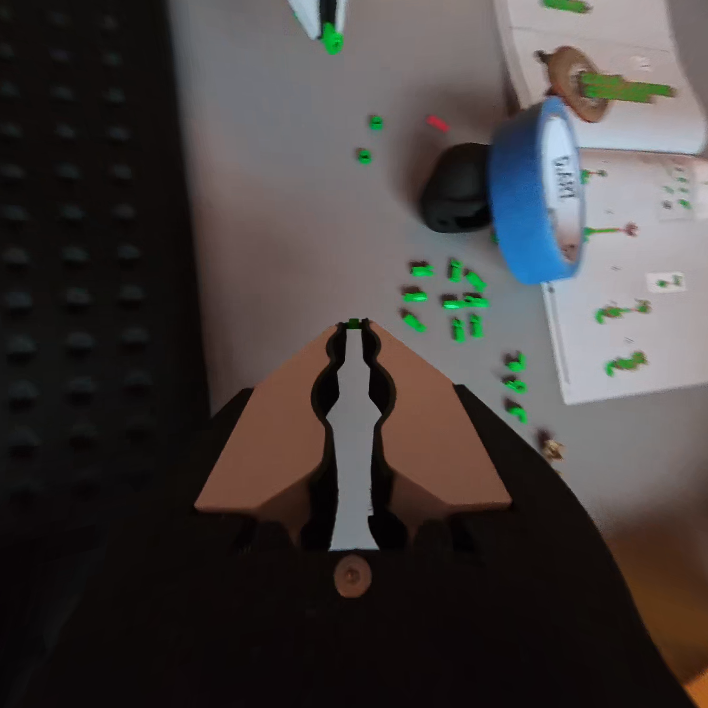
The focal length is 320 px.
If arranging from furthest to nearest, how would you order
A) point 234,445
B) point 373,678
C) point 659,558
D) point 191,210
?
point 659,558, point 191,210, point 234,445, point 373,678

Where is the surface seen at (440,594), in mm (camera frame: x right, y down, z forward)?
(13, 36, 48)

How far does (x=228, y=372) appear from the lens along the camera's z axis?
184 mm

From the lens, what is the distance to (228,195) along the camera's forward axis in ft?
0.640

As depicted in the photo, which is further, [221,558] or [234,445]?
[234,445]

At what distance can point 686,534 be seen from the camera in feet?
0.751

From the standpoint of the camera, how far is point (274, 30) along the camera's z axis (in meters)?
0.213

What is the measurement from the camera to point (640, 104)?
0.256m

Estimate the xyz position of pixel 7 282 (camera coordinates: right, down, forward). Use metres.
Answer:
(-0.161, -0.033, 0.150)

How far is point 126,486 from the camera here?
0.149 metres

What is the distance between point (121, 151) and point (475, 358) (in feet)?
0.763

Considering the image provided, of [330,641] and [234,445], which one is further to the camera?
[234,445]

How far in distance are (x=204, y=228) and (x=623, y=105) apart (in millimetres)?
333

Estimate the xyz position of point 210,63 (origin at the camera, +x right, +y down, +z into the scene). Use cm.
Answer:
(-9.0, -18.2, 20.2)

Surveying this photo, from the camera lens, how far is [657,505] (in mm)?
227

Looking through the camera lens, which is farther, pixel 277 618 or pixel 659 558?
pixel 659 558

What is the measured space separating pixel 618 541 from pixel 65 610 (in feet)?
1.047

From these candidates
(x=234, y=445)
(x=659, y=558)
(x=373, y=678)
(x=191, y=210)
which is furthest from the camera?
(x=659, y=558)

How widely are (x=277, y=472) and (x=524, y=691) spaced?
2.04 inches

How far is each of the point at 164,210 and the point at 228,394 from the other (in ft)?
0.338

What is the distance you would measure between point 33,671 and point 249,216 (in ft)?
0.778

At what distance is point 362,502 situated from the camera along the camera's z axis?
0.622 ft

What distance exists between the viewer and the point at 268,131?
0.671 feet
